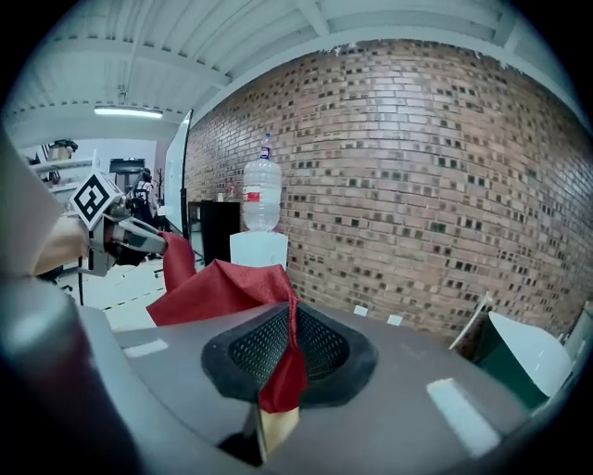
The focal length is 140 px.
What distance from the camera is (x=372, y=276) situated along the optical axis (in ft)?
2.652

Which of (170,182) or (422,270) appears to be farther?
(170,182)

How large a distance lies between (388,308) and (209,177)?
91.68 inches

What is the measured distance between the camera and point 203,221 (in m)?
1.054

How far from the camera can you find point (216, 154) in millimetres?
1501

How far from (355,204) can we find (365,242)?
240 mm

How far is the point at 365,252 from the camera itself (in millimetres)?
814

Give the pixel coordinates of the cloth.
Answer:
(287,357)

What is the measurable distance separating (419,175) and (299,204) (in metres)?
0.772

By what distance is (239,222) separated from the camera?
1388 millimetres

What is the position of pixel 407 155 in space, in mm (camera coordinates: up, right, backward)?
(440, 622, -589)

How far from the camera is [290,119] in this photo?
91.1 cm

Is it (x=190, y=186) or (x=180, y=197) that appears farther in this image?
(x=190, y=186)

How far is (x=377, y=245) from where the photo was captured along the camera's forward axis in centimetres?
76.8

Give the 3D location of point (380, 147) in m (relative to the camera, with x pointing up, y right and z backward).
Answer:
(0.502, 0.495, -0.658)

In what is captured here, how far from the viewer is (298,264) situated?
3.604ft

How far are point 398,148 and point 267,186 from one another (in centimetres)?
79.1

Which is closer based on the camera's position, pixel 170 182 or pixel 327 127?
pixel 327 127
